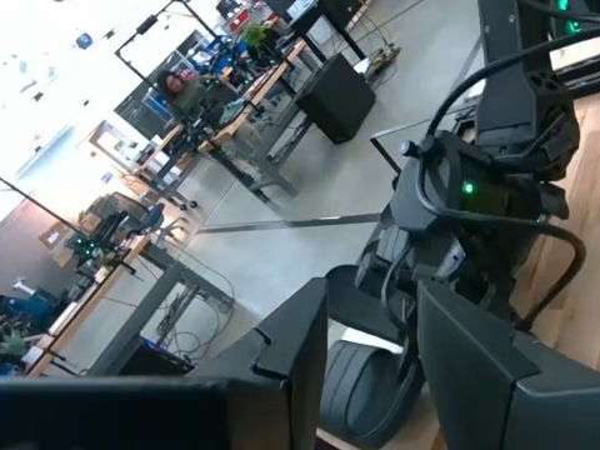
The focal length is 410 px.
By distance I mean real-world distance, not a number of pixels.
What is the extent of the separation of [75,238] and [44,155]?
98.3 centimetres

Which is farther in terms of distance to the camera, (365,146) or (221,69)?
(221,69)

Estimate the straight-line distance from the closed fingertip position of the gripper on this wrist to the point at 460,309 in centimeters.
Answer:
2.8

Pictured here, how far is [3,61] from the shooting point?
367.9 cm

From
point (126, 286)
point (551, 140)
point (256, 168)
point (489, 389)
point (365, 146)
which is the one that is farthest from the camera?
point (256, 168)

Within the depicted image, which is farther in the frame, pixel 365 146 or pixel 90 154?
pixel 90 154

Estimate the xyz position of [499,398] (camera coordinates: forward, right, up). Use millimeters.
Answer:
(58, 30, -26)

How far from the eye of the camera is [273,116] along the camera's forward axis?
378.2 centimetres

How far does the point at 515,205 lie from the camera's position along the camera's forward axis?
0.863 feet

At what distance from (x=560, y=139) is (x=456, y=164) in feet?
0.261

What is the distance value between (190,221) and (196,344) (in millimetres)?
1566

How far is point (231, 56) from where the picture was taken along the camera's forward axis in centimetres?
384.3

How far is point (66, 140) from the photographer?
151.35 inches

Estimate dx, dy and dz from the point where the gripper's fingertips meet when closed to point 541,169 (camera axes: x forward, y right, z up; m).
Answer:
(0.152, 0.143, 0.058)

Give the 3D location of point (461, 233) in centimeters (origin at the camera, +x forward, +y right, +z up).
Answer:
(27.5, 11.4, -0.6)

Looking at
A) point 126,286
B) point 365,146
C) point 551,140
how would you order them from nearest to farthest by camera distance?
1. point 551,140
2. point 126,286
3. point 365,146

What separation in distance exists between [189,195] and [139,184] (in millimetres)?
498

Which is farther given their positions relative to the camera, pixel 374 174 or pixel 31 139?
pixel 31 139

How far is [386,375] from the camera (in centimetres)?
42.8

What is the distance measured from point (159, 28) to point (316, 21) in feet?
5.301

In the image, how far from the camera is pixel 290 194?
4003 millimetres

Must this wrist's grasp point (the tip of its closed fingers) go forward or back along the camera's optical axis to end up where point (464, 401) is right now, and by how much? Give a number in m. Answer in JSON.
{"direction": "back", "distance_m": 0.037}

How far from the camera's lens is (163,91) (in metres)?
3.708

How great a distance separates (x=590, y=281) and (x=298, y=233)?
292.1cm

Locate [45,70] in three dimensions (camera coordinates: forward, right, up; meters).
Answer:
(3.796, -2.228, 1.361)

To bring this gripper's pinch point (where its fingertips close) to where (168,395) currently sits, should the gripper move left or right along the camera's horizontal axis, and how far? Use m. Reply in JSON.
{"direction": "left", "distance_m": 0.033}

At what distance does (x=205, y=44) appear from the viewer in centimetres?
398.5
